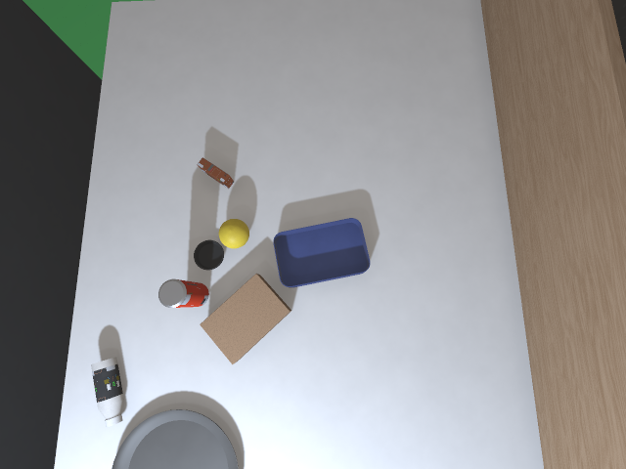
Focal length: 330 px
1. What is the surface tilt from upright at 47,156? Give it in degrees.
0
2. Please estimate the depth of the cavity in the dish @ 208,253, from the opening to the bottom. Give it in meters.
0.013
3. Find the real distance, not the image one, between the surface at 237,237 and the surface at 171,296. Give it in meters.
0.174
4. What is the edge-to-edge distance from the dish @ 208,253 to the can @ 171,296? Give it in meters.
0.031
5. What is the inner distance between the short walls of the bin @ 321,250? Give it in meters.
0.194
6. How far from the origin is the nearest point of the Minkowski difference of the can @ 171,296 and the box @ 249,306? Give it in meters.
0.036
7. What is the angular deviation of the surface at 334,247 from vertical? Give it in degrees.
90
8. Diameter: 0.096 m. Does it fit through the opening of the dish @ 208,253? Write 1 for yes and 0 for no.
0
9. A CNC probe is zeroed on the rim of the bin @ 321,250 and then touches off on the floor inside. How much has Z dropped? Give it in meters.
0.037
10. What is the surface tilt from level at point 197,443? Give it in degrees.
0
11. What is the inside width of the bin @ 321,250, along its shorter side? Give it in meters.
0.119
